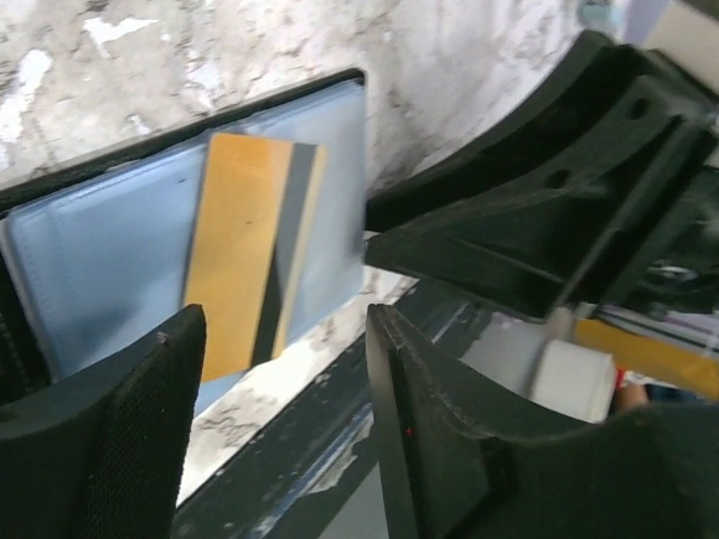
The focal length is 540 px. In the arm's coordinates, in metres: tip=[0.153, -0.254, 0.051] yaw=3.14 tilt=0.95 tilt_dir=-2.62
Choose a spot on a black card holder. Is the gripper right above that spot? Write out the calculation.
Black card holder: at (19, 371)
Spot straight below the gripper: (200, 276)
Error right in the picture ≈ -0.057 m
Error up in the picture ≈ -0.004 m
Picture right, in the arm's axes = (cos(yaw), sin(yaw)) = (cos(3.14), sin(3.14)) = (-1.000, 0.002)
Picture up, in the arm's axes = (-sin(yaw), cos(yaw)) = (-0.002, -1.000)
Move = error right × picture right + error up × picture up = -0.057 × (-1.000, 0.002) + (-0.004) × (-0.002, -1.000) = (0.057, 0.004) m
New position = tip + move = (0.153, -0.254) + (0.057, 0.004) = (0.210, -0.250) m
Length of the move = √(0.057² + 0.004²) = 0.057 m
Lined up (within 0.02 m)? 0.057 ≥ 0.02, so no
